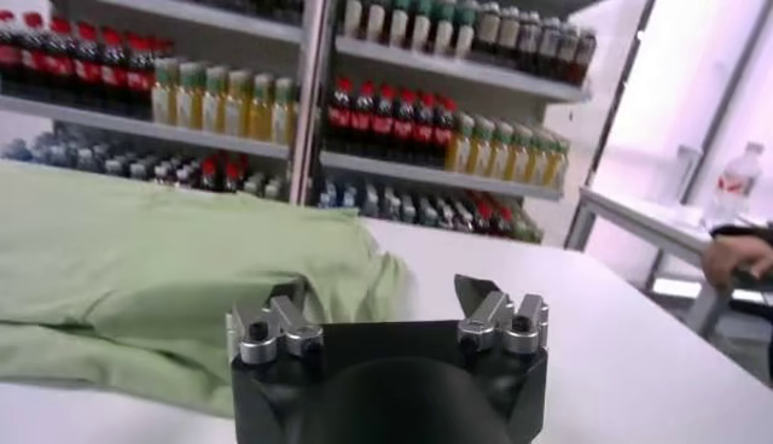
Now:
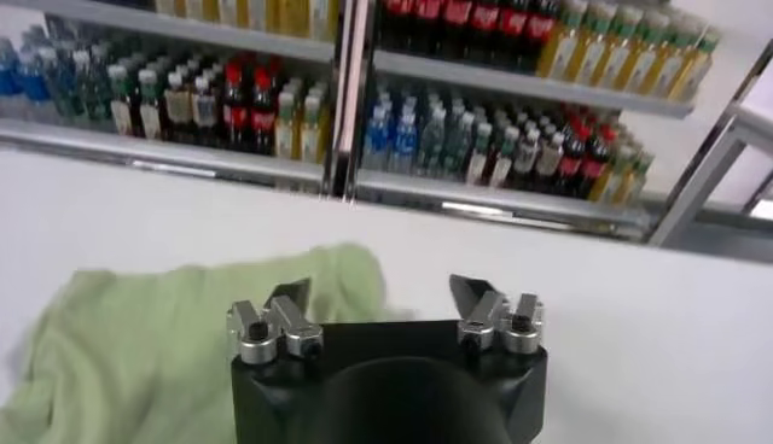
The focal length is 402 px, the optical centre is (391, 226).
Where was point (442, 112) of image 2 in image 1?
[375, 197]
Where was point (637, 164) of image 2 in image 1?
[532, 236]
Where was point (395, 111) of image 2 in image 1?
[339, 197]
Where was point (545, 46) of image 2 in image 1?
[448, 149]
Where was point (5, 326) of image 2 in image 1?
[116, 218]
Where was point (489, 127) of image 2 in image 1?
[413, 209]
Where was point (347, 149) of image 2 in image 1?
hidden
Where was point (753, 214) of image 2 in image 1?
[652, 289]
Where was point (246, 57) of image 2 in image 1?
[220, 156]
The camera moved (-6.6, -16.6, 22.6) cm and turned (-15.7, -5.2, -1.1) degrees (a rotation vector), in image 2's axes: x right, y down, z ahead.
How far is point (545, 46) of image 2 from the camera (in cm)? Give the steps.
Match in image 1: (448, 149)
Lens distortion: small
Without the rotation = (448, 149) rotated by (15.7, 5.2, 1.1) degrees = (496, 24)
Shift in x = 496 - 545 = -49 px
Pixels from centre = 496 - 391 = 105 px
Depth = (focal length · move right - pixels from centre · move ahead) / shift = (402 · (-6.6) - 105 · 22.6) / (-49) = (-2653.2 - 2373) / (-49) = -5026.2 / (-49) = 102.6 cm
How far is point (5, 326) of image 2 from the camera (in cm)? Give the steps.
Match in image 1: (116, 218)
Lens distortion: small
Without the rotation = (116, 218) rotated by (15.7, 5.2, 1.1) degrees = (157, 103)
Shift in y = 103 - 326 = -223 px
Pixels from centre = 103 - 226 = -123 px
Depth = (focal length · move down - pixels from centre · move ahead) / shift = (402 · (-16.6) - (-123) · 22.6) / (-223) = (-6673.2 - (-2779.8)) / (-223) = -3893.4 / (-223) = 17.5 cm
